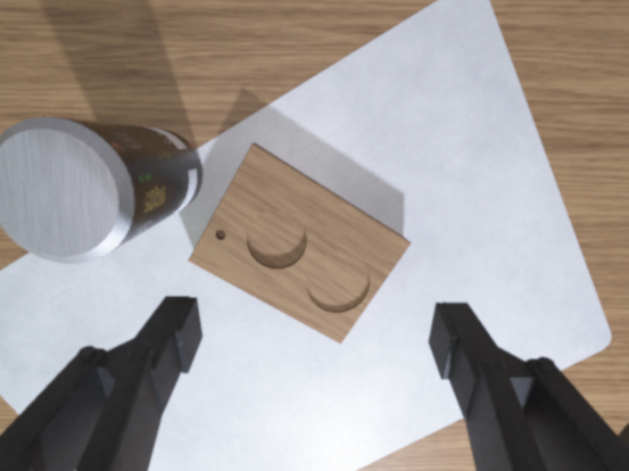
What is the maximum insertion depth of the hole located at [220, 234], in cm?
0.9 cm

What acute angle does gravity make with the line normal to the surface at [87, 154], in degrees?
1 deg

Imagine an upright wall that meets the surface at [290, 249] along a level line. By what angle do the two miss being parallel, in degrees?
90 deg

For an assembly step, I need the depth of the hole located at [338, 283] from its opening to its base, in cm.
0.3 cm

